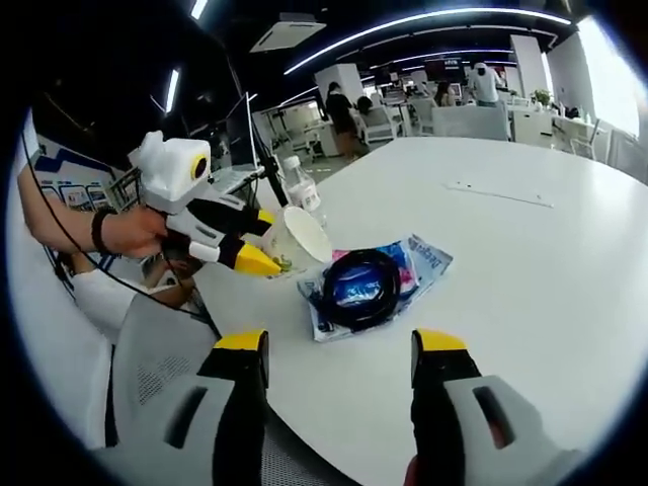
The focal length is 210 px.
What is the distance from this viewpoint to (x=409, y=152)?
813mm

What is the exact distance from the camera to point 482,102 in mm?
1704

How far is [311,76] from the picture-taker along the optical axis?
14.649 ft

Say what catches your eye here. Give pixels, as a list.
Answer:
- coiled black cable [361,286]

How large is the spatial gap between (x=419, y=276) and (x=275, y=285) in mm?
248

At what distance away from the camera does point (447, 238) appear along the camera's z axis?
0.338 meters

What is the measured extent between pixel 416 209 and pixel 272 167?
21.03 inches

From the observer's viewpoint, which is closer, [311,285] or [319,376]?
[319,376]

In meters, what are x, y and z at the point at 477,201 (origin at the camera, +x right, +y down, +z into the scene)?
(0.317, -0.078, 0.393)

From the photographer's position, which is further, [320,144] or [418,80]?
[320,144]

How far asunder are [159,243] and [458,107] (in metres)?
1.301

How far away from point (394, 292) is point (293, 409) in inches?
7.55

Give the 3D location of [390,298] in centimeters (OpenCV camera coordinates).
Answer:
(7.0, 7.6, 25.3)

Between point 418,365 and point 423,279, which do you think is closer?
point 418,365

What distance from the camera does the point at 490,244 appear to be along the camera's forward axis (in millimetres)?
287

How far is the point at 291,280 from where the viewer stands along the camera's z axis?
37.2cm

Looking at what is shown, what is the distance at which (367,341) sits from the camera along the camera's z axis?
0.236 metres

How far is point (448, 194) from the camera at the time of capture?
1.481 feet
